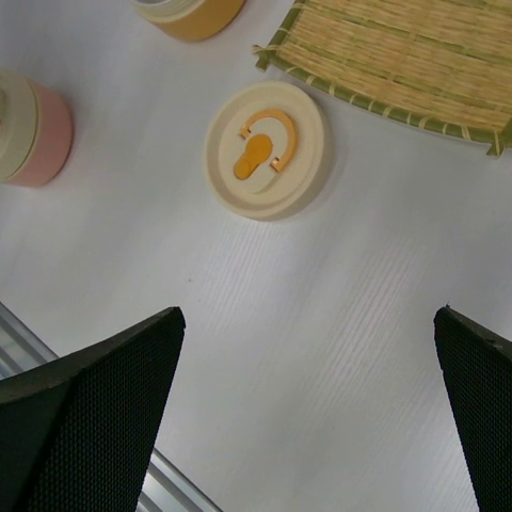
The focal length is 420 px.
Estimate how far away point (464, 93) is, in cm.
29.3
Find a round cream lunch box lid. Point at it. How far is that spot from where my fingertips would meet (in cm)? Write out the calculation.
Where the fingertips would meet: at (306, 316), depth ≈ 14.9 cm
Round cream lunch box lid: at (2, 148), depth ≈ 40.2 cm
Ahead = object depth - fingertip depth = 40.2 - 14.9 = 25.3 cm
Right of the fingertips ≈ -30.2 cm
Down from the fingertips ≈ -12.8 cm
Straight-line distance = √(ahead² + right² + down²) = √(25.3² + (-30.2)² + (-12.8)²) = 41.4 cm
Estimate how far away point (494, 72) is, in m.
0.29
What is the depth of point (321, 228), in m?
0.34
